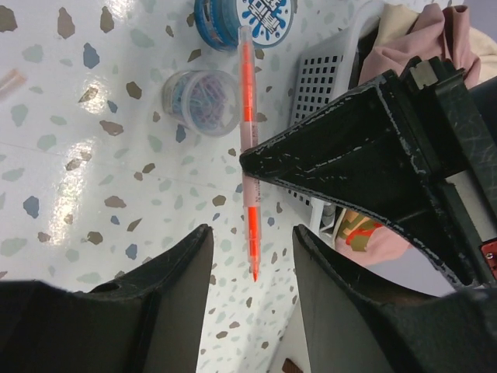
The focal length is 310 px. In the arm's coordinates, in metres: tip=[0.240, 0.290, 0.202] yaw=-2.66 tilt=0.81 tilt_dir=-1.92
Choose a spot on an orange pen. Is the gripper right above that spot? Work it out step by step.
Orange pen: pixel (249, 134)
Where the gripper would land: (130, 153)
Offset right in the picture ≈ 0.022 m
Offset up in the picture ≈ 0.039 m
Picture right, in the arm's axes = (cos(yaw), sin(yaw)) = (cos(-2.66), sin(-2.66)) = (-0.886, -0.463)
Picture up, in the arm's axes = (-sin(yaw), cos(yaw)) = (0.463, -0.886)
Move = offset right × picture right + offset up × picture up = 0.022 × (-0.886, -0.463) + 0.039 × (0.463, -0.886) = (-0.001, -0.045) m
New position = tip + move = (0.240, 0.290) + (-0.001, -0.045) = (0.239, 0.245) m
Length of the move = √((-0.001)² + (-0.045)²) = 0.045 m
Lined up (within 0.02 m)? 0.045 ≥ 0.02, so no
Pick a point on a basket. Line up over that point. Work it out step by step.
Basket: pixel (324, 65)
Where the gripper would land: (130, 153)
Offset right in the picture ≈ 0.192 m
Offset up in the picture ≈ 0.079 m
Picture right, in the arm's axes = (cos(yaw), sin(yaw)) = (cos(-2.66), sin(-2.66)) = (-0.886, -0.463)
Picture up, in the arm's axes = (-sin(yaw), cos(yaw)) = (0.463, -0.886)
Move = offset right × picture right + offset up × picture up = 0.192 × (-0.886, -0.463) + 0.079 × (0.463, -0.886) = (-0.134, -0.159) m
New position = tip + move = (0.240, 0.290) + (-0.134, -0.159) = (0.106, 0.131) m
Length of the move = √((-0.134)² + (-0.159)²) = 0.208 m
Lined up before moving (within 0.02 m)? 0.208 ≥ 0.02, so no
